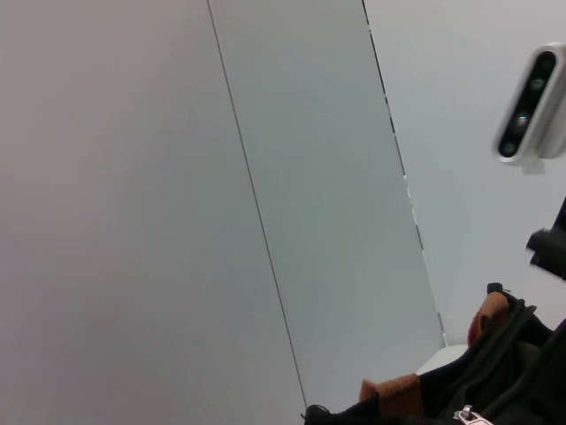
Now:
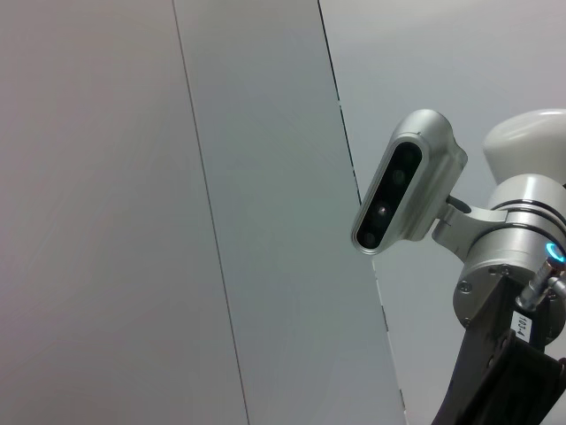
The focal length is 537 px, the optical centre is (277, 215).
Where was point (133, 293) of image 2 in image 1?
[178, 216]
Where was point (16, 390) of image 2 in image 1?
[78, 306]
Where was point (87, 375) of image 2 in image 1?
[142, 293]
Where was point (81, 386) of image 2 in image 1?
[138, 302]
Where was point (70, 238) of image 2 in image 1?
[114, 165]
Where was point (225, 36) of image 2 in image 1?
out of view
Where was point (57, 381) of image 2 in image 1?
[115, 297]
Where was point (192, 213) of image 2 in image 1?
[228, 138]
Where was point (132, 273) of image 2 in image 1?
[175, 197]
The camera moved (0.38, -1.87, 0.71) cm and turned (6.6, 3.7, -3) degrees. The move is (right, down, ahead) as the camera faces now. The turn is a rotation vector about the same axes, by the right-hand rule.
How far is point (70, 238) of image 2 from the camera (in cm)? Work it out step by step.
In image 1: (114, 165)
Lens distortion: small
With the camera's turn undone = (114, 165) rotated by (-6.6, -3.7, 3) degrees = (78, 217)
Parallax in y = 217 - 238 = -21 px
Pixels from centre = 217 - 215 = 2 px
Depth = (focal length · move down - pixels from centre · move ahead) / parallax = (537 · (-1.87) - 2 · 0.71) / (-21) = (-1004.19 - 1.42) / (-21) = -1005.61 / (-21) = 47.9 cm
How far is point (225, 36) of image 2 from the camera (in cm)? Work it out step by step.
In image 1: out of view, so can't triangulate
Depth by eye ≈ 73.2 cm
